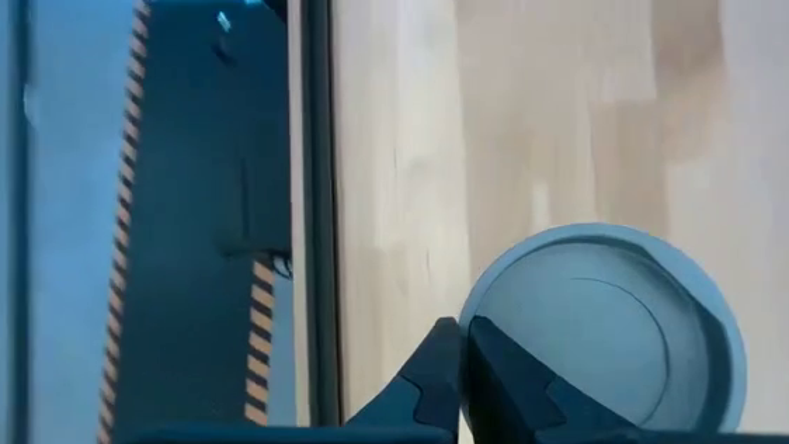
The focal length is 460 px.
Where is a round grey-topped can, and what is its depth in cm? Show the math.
Location: (604, 301)
Endpoints: (506, 252), (746, 386)
Span in pixels = sqrt((746 - 506)^2 + (386 - 252)^2) = 275 px
Physical span: about 6.4 cm
Depth = focal length * physical span / span in pixels = 460 * 6.4 / 275 = 10.7 cm
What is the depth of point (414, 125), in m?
0.347
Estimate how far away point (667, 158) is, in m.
0.318
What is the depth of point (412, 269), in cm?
33.9
